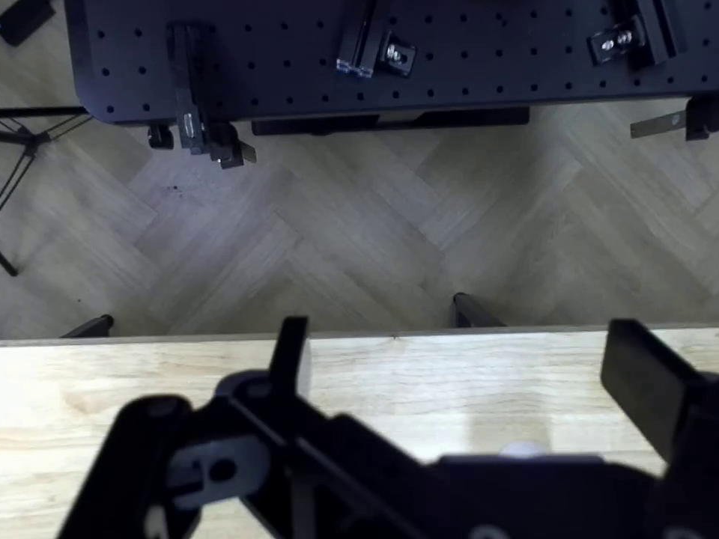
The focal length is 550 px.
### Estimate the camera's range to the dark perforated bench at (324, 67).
52.7 centimetres.

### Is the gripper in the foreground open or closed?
Open

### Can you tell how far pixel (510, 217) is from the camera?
129.2 centimetres.

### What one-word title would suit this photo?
Workshop

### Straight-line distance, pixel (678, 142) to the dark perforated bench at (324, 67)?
109.4 centimetres.

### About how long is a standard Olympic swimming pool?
An Olympic swimming pool is 50 metres long.

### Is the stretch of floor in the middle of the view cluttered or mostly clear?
Mostly clear

